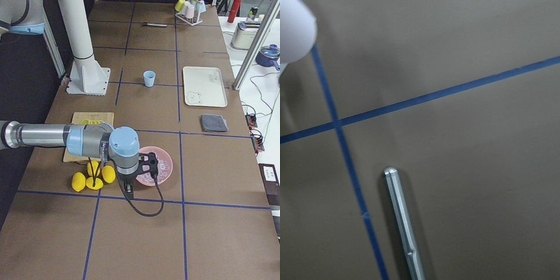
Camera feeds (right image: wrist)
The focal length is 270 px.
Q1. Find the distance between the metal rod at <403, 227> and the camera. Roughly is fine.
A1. Maybe 366 mm.

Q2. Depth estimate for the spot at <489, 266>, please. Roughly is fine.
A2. The spot at <489, 266> sits about 391 mm away.

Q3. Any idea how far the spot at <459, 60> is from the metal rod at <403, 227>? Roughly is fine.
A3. It's about 242 mm.

